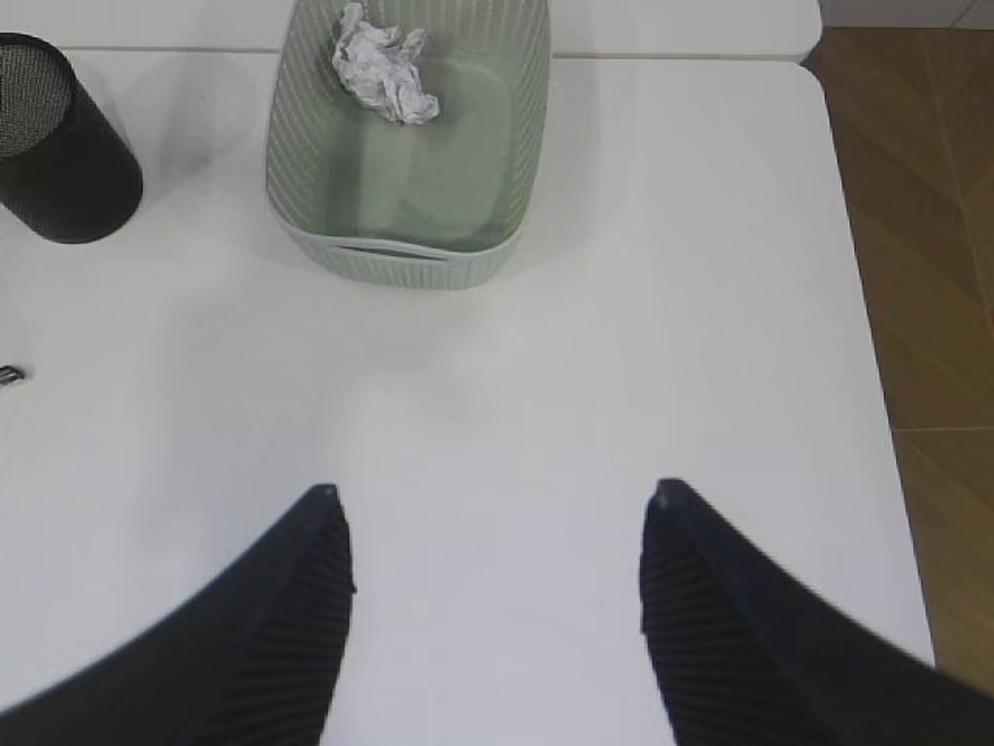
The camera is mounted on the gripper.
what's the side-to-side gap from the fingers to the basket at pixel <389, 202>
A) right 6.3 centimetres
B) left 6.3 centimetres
B) left 6.3 centimetres
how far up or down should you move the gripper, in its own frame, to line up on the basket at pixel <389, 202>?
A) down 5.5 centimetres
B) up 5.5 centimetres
A) down 5.5 centimetres
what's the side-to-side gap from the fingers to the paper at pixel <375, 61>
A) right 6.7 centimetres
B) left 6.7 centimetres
B) left 6.7 centimetres
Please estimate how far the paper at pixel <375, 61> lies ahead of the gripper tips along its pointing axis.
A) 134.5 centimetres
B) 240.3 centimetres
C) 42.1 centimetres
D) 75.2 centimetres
C) 42.1 centimetres
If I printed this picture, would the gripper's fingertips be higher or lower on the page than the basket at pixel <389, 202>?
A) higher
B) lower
B) lower
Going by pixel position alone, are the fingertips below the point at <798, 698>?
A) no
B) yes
A) no
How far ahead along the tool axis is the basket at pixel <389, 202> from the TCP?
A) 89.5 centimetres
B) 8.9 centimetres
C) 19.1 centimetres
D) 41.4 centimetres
D) 41.4 centimetres
